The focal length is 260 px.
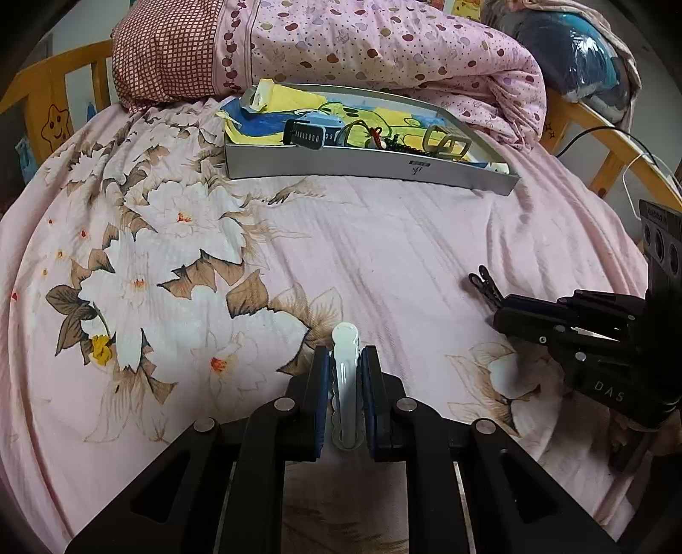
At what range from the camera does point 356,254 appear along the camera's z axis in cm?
17.0

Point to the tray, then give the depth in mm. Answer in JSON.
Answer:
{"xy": [367, 166], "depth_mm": 225}

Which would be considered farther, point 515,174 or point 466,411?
point 515,174

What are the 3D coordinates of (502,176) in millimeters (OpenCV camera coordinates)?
(192, -133, 251)

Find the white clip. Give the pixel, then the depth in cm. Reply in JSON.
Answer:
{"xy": [346, 384], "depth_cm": 11.0}

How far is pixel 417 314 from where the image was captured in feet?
0.496

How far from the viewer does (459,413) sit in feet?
0.386

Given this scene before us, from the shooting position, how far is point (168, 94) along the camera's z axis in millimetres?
292

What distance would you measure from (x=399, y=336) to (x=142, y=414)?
0.469 ft

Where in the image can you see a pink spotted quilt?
[384,43]

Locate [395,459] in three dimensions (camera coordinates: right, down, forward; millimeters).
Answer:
(16, 52, 66)

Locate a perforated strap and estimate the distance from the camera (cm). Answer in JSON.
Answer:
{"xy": [313, 134], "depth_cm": 16.2}

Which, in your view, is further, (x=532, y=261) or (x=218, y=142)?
(x=218, y=142)

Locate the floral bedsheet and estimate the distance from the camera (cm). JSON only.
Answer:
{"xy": [384, 264], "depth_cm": 16.9}

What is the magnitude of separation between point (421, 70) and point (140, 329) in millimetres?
515

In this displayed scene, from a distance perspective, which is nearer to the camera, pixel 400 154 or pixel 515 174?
pixel 400 154

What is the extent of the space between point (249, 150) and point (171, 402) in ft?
0.630

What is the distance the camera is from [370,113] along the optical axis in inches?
13.97

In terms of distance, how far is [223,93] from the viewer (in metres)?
0.326

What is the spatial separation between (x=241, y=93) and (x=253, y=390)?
458mm

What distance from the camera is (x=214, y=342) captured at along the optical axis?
0.391 feet

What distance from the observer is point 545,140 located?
455mm
